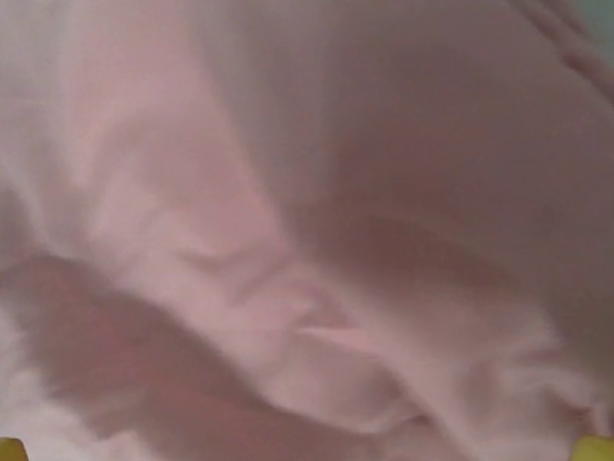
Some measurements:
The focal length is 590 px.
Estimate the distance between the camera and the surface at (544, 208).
14.3 centimetres

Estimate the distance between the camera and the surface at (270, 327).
17.7 centimetres

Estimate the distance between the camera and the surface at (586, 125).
14.5 centimetres

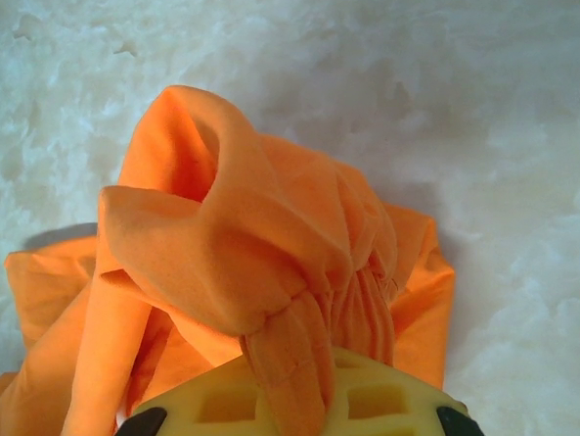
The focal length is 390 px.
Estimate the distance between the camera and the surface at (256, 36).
27.9 centimetres

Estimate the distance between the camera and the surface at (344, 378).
7.3 centimetres

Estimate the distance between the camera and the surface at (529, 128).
20.4 centimetres

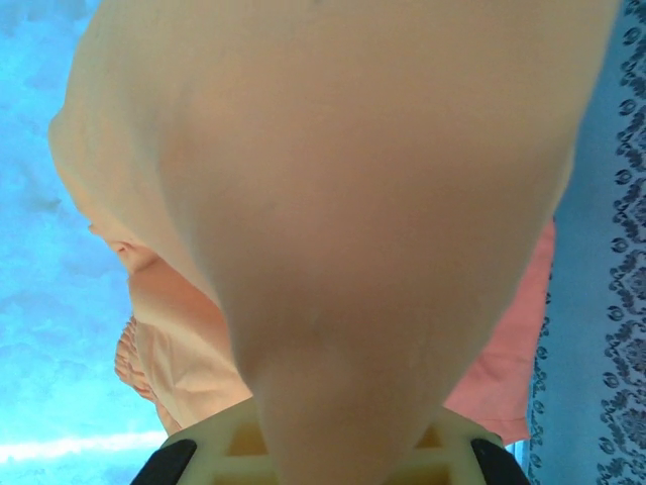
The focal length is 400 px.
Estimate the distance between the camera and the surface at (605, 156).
35.0 centimetres

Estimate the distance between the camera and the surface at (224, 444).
6.3 centimetres

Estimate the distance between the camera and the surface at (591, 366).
35.8 centimetres

